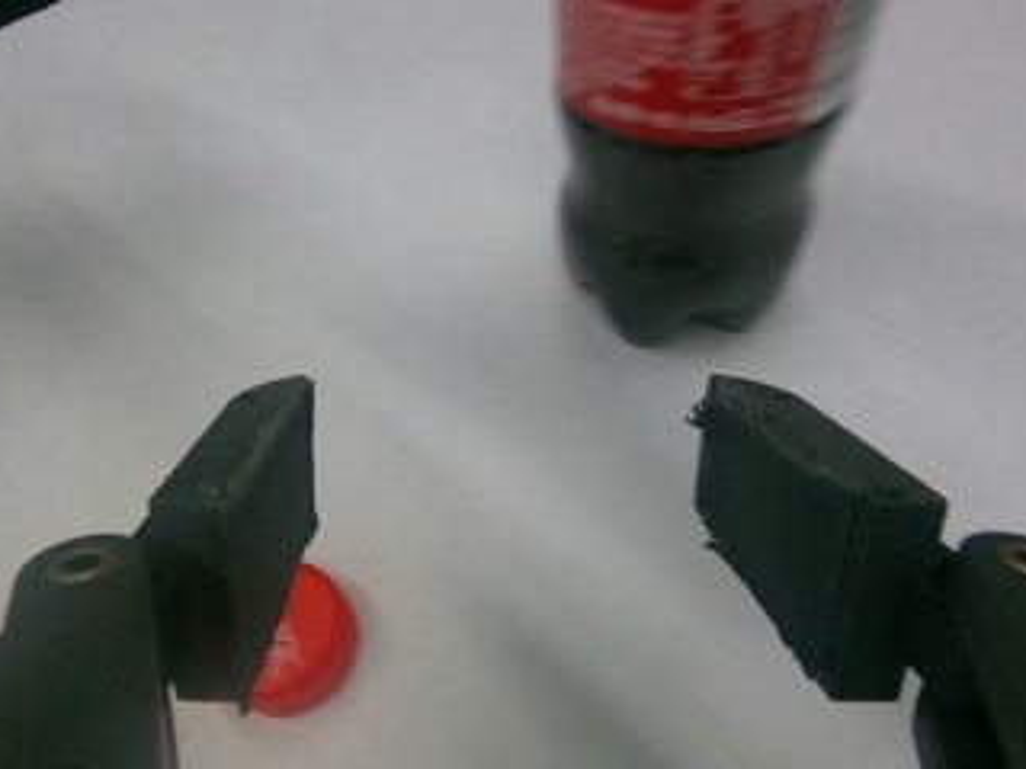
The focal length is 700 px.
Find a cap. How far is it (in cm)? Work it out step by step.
Pixel: (312, 632)
Edge pixels: (290, 717), (336, 584)
Span in the image = sqrt((336 - 290)^2 + (717 - 584)^2) = 141 px
Real span: about 2.7 cm
Distance from the camera = focal length * real span / span in the image = 700 * 2.7 / 141 = 13.4 cm
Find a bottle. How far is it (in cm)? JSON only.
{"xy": [687, 193], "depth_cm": 14.4}
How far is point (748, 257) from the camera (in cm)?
15.8
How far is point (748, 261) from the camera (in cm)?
15.9
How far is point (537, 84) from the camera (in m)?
0.273
